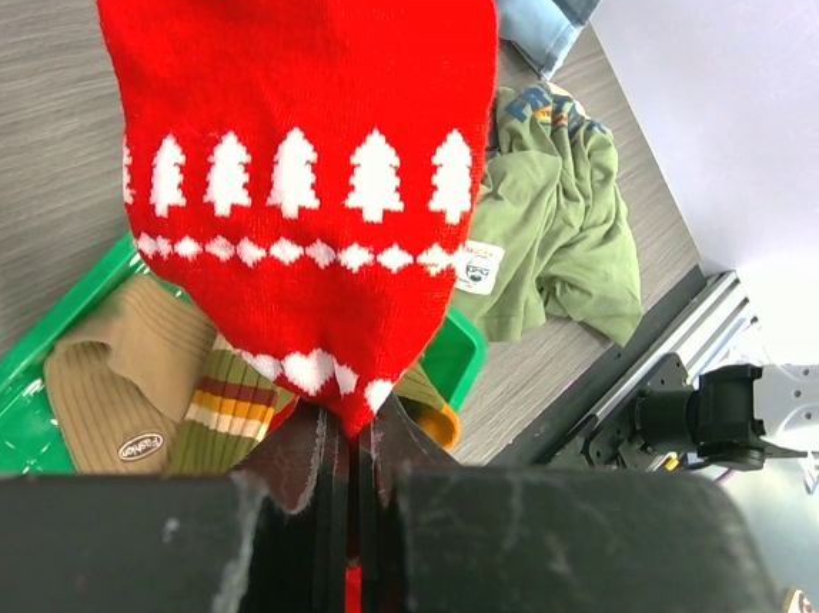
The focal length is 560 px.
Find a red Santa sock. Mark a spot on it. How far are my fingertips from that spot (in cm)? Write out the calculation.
Where the fingertips would meet: pixel (351, 376), depth ≈ 14.9 cm
Red Santa sock: pixel (307, 101), depth ≈ 9.5 cm
Forward = object depth - fingertip depth = 9.5 - 14.9 = -5.4 cm
Right of the fingertips ≈ -0.6 cm
Down from the fingertips ≈ -5.3 cm
Distance = √(forward² + right² + down²) = √((-5.4)² + (-0.6)² + (-5.3)²) = 7.6 cm
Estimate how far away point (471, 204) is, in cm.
9.7
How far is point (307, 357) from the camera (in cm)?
10.7
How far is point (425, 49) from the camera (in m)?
0.09
